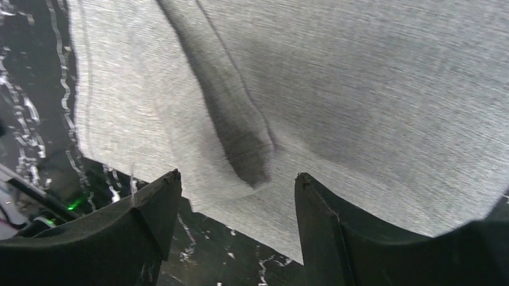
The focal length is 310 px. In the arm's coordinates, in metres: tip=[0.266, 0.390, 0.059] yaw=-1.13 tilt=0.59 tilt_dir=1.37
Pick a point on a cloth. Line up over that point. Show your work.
Cloth: pixel (357, 77)
Where the gripper would land: (267, 144)
Offset right in the image ≈ 0.043 m
Offset up in the image ≈ 0.046 m
Image right, in the arm's axes = (cos(yaw), sin(yaw)) = (cos(-1.13), sin(-1.13)) = (0.427, -0.904)
Image up, in the arm's axes = (-sin(yaw), cos(yaw)) = (0.904, 0.427)
Move = offset right × image right + offset up × image up = 0.043 × (0.427, -0.904) + 0.046 × (0.904, 0.427) = (0.060, -0.019) m
Goal = tip + move = (0.266, 0.390) + (0.060, -0.019) = (0.326, 0.371) m
Length of the move = √(0.060² + (-0.019)²) = 0.063 m
Lined up before the move (within 0.02 m)? 0.063 ≥ 0.02, so no
